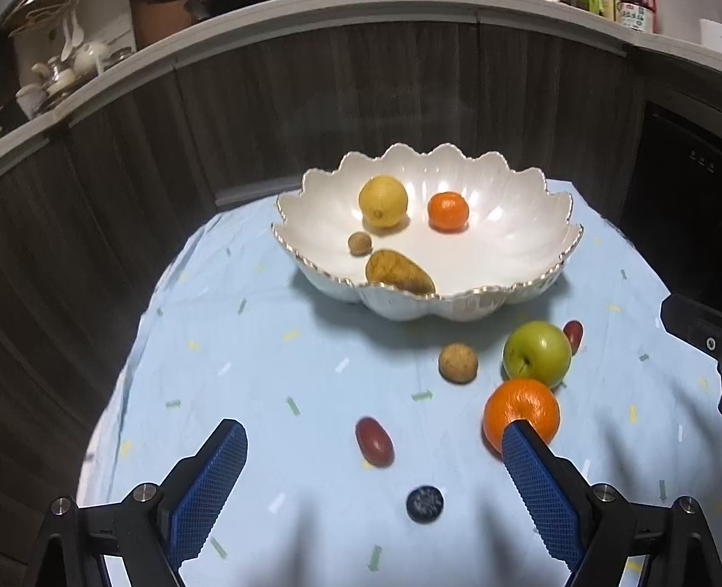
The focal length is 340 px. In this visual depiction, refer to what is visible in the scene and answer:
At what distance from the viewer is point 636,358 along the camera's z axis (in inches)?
8.05

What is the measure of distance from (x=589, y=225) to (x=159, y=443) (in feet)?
1.61

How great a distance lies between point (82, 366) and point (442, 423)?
86.0 centimetres

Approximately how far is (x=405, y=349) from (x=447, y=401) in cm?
5.3

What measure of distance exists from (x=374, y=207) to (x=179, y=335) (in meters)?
0.23

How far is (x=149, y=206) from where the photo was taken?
2.310 ft

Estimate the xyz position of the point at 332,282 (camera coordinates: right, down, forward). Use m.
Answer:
(-0.019, -0.008, 0.232)

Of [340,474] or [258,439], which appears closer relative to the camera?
[340,474]

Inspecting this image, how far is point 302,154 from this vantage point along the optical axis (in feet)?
2.14

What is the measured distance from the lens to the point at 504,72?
1.695 feet

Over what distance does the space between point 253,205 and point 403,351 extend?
34.1 centimetres

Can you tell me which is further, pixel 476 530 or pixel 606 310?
pixel 606 310

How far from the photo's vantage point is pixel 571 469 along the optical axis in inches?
2.69

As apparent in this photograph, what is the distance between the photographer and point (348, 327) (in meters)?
0.27

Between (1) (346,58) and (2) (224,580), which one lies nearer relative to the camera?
(2) (224,580)

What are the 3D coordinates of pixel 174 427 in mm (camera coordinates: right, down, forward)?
(-141, 96, 211)

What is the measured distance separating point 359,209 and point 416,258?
10.3 cm

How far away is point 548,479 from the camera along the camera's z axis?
0.07 meters

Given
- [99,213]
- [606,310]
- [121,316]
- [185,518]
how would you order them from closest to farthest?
[185,518], [606,310], [99,213], [121,316]

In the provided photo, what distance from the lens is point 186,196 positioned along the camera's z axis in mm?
696

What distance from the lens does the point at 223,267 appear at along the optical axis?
357 millimetres

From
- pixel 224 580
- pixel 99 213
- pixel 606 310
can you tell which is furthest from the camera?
pixel 99 213

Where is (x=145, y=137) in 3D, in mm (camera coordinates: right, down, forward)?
(-477, -360, 587)
